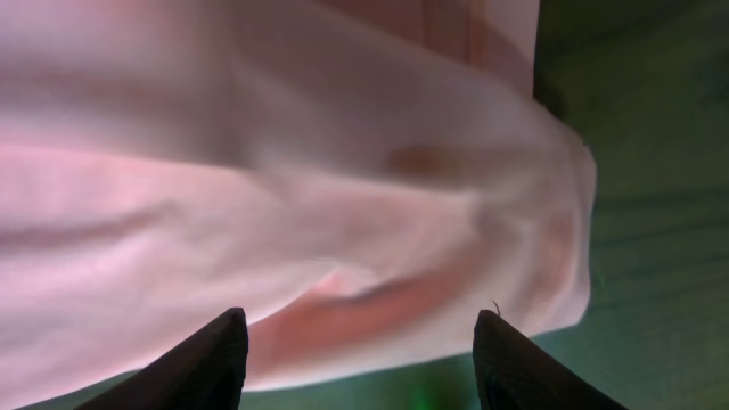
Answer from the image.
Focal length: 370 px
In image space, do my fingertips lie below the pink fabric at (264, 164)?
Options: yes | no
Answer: yes
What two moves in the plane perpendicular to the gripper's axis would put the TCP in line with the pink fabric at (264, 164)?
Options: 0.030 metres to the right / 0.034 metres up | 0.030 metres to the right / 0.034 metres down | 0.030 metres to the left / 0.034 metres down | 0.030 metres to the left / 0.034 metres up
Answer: 0.030 metres to the left / 0.034 metres up
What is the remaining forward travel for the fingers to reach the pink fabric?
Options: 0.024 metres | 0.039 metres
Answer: 0.039 metres
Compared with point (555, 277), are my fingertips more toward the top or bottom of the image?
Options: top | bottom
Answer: bottom
